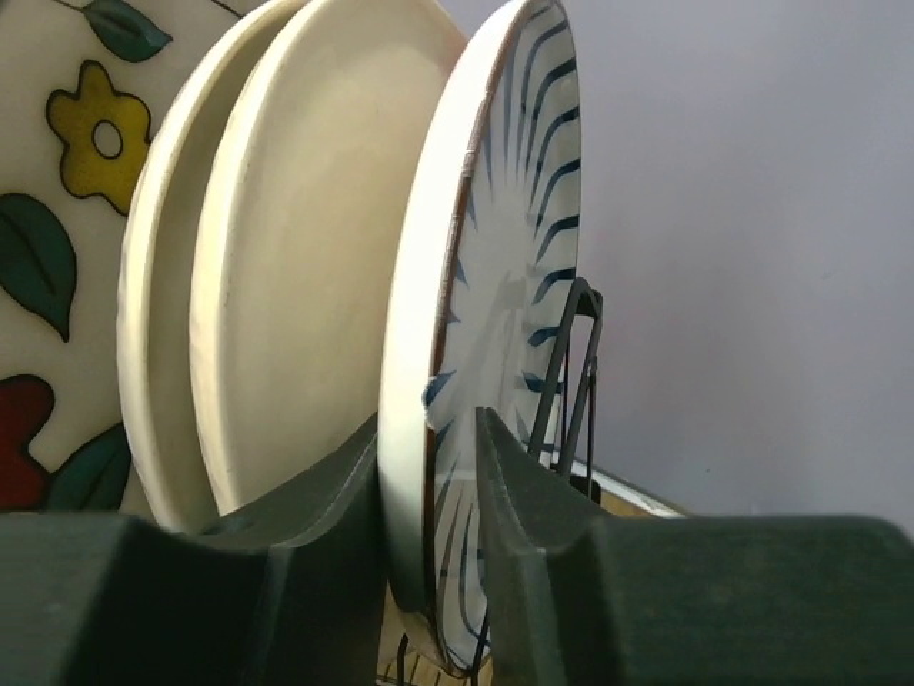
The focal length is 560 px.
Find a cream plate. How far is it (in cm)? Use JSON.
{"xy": [157, 263], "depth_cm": 10.7}
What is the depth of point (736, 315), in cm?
38.0
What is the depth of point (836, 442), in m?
0.383
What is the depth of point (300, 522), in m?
0.075
